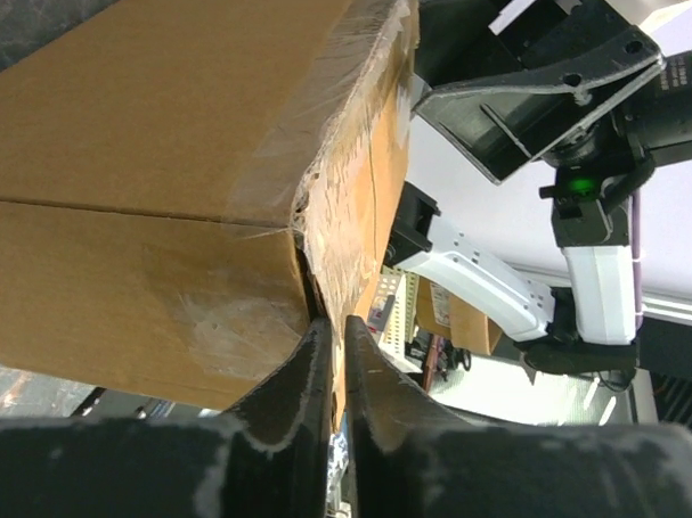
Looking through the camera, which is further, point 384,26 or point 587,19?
point 587,19

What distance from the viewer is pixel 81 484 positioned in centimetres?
3.1

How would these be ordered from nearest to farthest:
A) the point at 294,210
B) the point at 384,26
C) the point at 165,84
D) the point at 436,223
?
the point at 294,210
the point at 165,84
the point at 384,26
the point at 436,223

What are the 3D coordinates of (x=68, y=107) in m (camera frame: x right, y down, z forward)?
(-0.099, -0.054, 0.174)

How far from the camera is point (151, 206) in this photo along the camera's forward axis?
129mm

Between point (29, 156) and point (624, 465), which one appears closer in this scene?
point (624, 465)

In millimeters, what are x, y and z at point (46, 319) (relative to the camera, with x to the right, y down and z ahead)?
(-110, 22, 179)

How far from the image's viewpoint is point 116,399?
0.33m

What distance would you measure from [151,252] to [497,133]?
0.20 meters

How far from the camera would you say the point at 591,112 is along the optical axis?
256 millimetres

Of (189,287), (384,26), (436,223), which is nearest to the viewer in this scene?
(189,287)

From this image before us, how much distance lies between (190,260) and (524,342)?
532 mm

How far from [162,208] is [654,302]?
0.92 m

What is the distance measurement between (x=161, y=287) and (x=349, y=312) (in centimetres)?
6.1

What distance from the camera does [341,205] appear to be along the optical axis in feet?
0.51

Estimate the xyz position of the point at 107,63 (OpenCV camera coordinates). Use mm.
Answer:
(-98, -80, 200)

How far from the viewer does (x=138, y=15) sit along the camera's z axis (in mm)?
243

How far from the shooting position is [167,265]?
5.54 inches

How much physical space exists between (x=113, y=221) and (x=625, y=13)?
29.9 cm

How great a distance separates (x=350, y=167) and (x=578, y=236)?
0.996 feet

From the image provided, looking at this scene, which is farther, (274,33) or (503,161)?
(503,161)

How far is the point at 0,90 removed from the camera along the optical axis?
0.626 feet

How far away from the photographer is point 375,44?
0.633 ft
